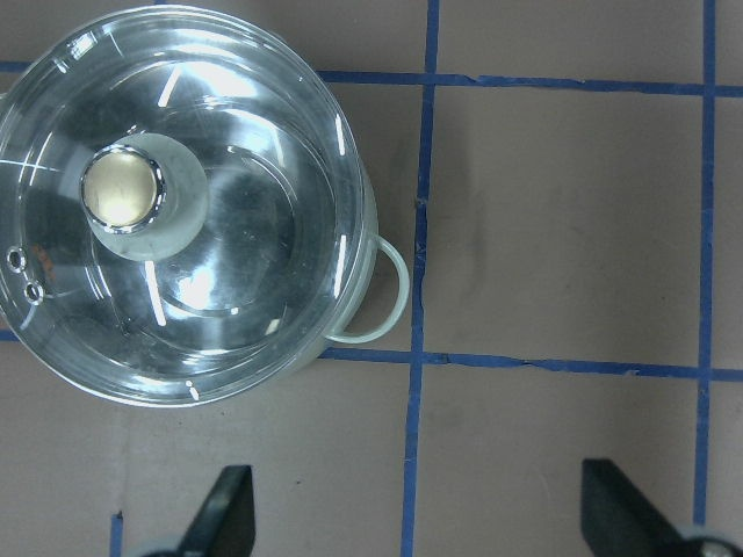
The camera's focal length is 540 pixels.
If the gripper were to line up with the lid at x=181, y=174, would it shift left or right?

To center on the lid at x=181, y=174, the arm must translate left.

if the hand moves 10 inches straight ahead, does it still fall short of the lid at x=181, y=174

no

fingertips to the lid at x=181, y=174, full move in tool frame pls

Measured from the fingertips in gripper coordinates, the lid at x=181, y=174 lies 4.6 inches left, 4.0 inches up and 5.5 inches forward.

